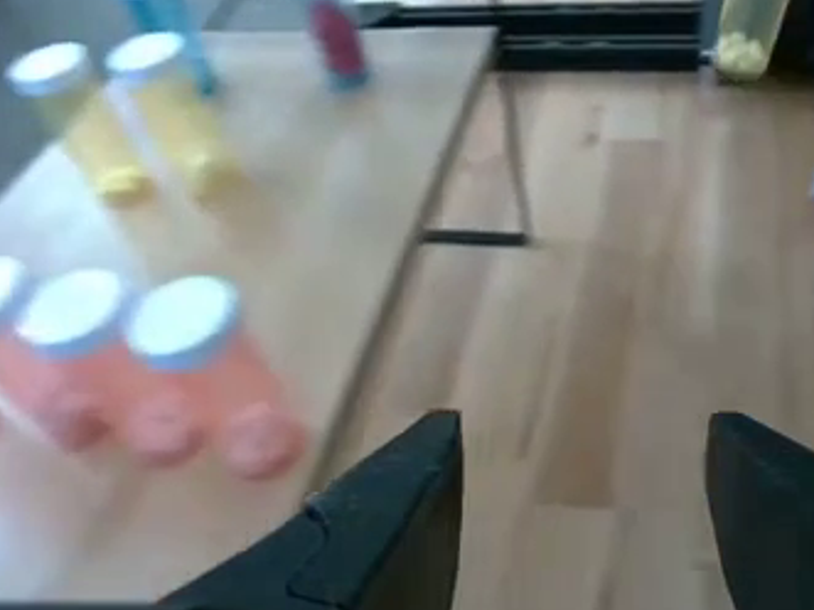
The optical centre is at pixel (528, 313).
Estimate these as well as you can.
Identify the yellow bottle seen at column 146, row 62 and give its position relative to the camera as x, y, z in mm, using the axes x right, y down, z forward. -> (-139, -91, 290)
